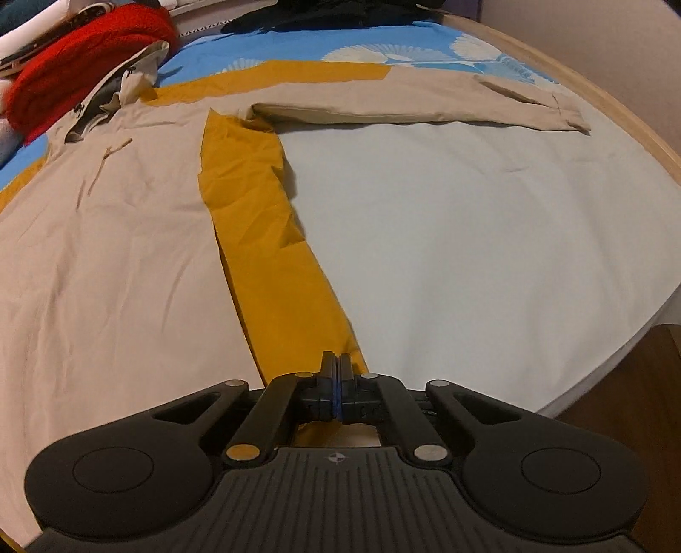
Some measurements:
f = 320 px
pale sheet in view - Yes
pixel of the blue patterned cover - column 383, row 43
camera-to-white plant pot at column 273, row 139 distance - Not in frame
closest between the hood and the spot at column 411, row 209 - The spot at column 411, row 209
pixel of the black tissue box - Not visible
